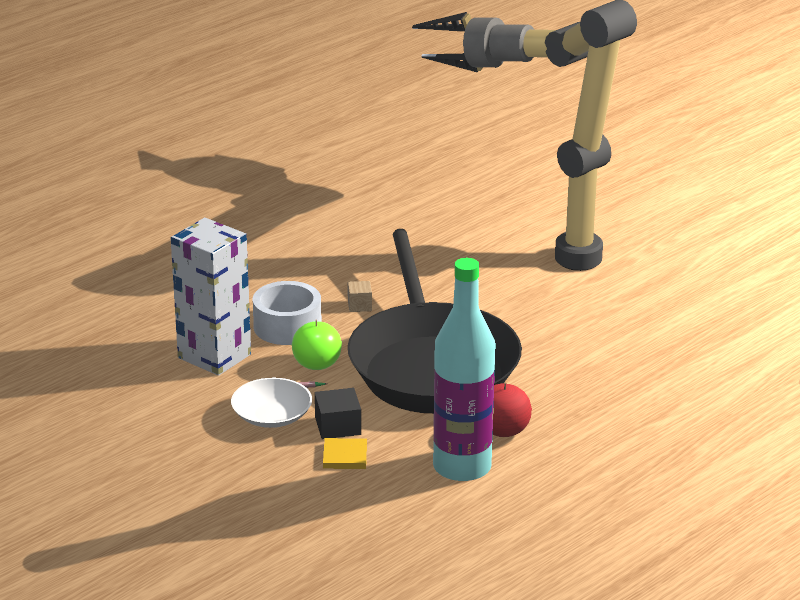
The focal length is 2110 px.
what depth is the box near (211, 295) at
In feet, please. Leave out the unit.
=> 9.4
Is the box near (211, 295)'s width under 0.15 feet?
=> no
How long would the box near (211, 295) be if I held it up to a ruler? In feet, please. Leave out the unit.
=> 0.7
